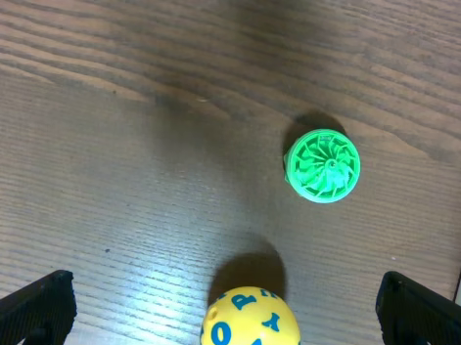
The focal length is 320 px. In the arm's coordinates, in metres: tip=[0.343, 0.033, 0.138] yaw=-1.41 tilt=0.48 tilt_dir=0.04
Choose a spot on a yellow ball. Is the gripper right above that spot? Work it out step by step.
Yellow ball: at (251, 323)
Spot straight below the gripper: (209, 224)
Offset right in the image ~ 0.024 m
Offset up in the image ~ -0.052 m
Image right, in the arm's axes = (cos(yaw), sin(yaw)) = (cos(-1.41), sin(-1.41)) = (0.160, -0.987)
Image up, in the arm's axes = (-sin(yaw), cos(yaw)) = (0.987, 0.160)
Move = offset right * image right + offset up * image up = 0.024 * (0.160, -0.987) + (-0.052) * (0.987, 0.160) = (-0.047, -0.032) m
Target = tip + move = (0.343, 0.033) + (-0.047, -0.032) = (0.296, 0.001) m
Distance to move = sqrt((-0.047)**2 + (-0.032)**2) = 0.057 m
Lined up (within 0.02 m)? 0.057 >= 0.02, so no
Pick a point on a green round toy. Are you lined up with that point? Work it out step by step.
Green round toy: at (322, 160)
Spot straight below the gripper: (209, 224)
Offset right in the image ~ 0.078 m
Offset up in the image ~ 0.048 m
Image right, in the arm's axes = (cos(yaw), sin(yaw)) = (cos(-1.41), sin(-1.41)) = (0.160, -0.987)
Image up, in the arm's axes = (-sin(yaw), cos(yaw)) = (0.987, 0.160)
Move = offset right * image right + offset up * image up = 0.078 * (0.160, -0.987) + 0.048 * (0.987, 0.160) = (0.060, -0.069) m
Target = tip + move = (0.343, 0.033) + (0.060, -0.069) = (0.403, -0.036) m
Distance to move = sqrt(0.060**2 + (-0.069)**2) = 0.091 m
Lined up (within 0.02 m)? 0.091 >= 0.02, so no
